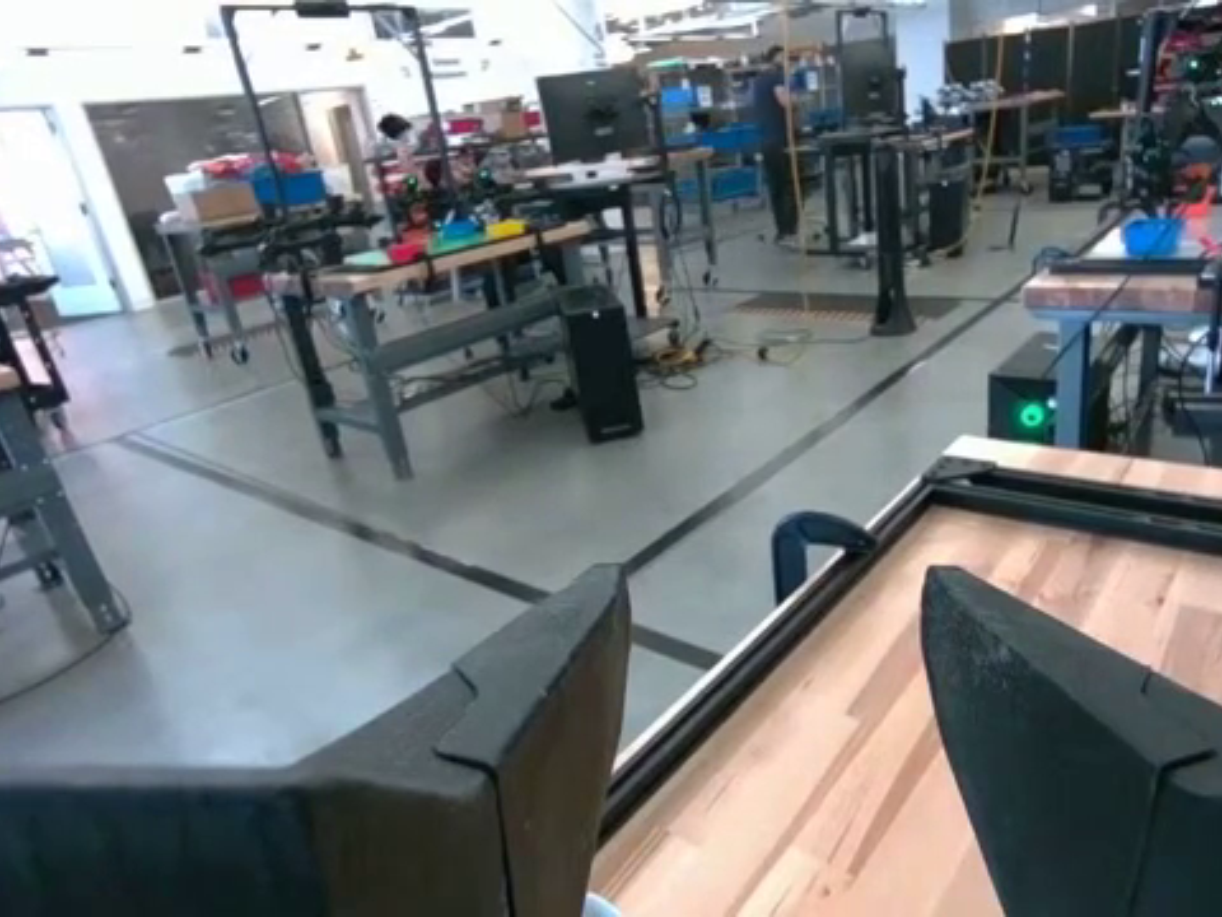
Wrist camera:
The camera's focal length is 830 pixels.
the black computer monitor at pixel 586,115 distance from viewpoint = 440.0 cm
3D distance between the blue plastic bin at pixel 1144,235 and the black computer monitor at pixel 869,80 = 428.8 cm
